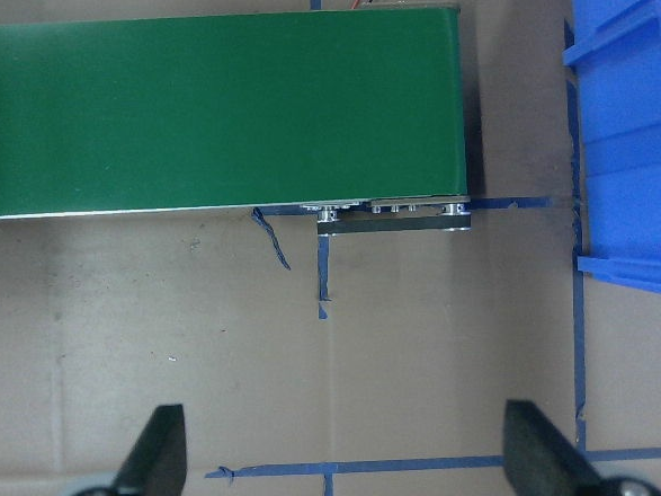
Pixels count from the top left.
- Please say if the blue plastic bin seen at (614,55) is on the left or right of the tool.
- right
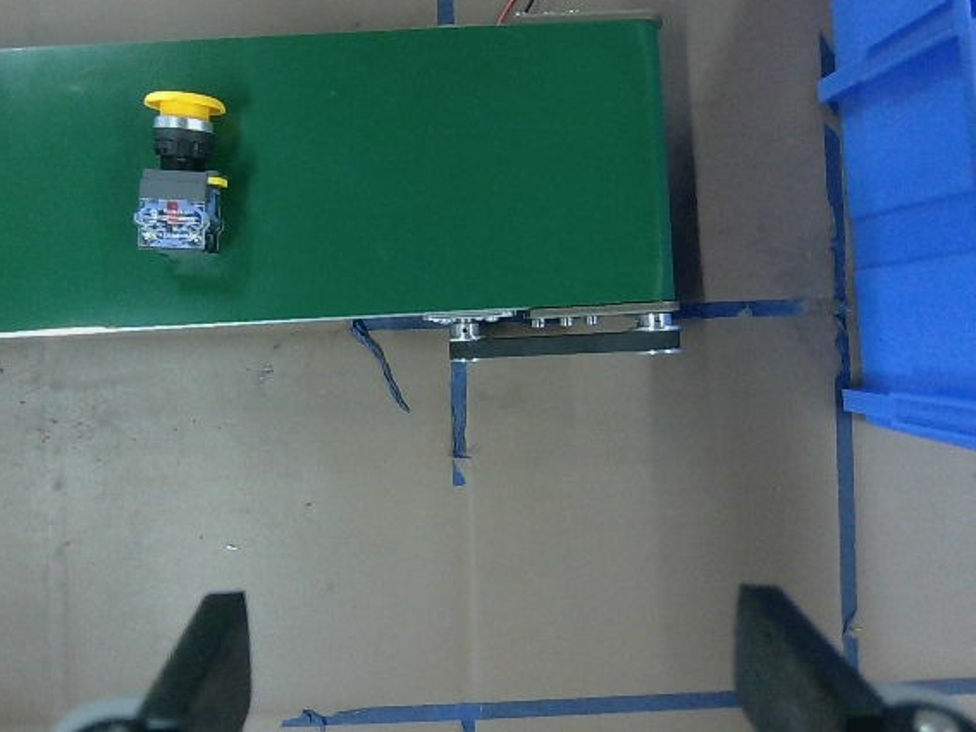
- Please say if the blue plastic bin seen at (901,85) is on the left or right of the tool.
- right
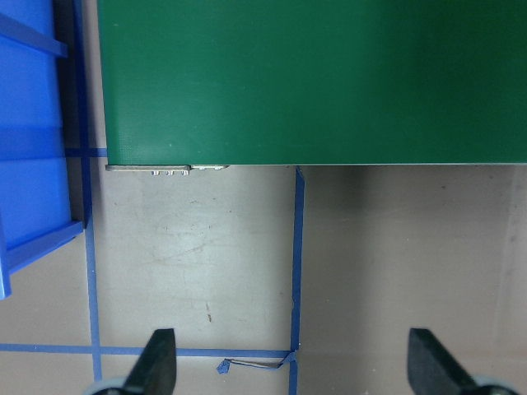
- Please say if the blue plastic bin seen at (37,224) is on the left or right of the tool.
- left
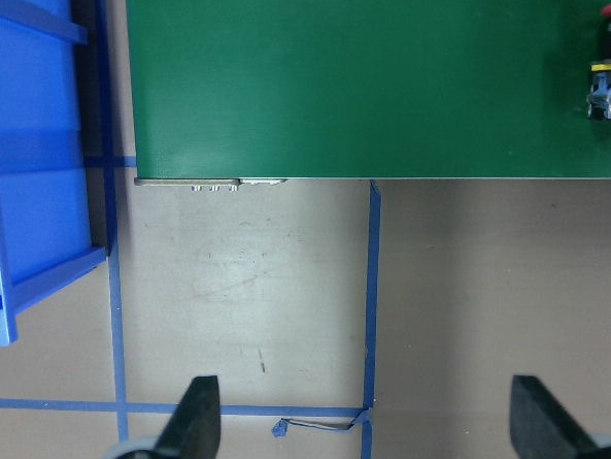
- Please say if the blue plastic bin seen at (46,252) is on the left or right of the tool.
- left
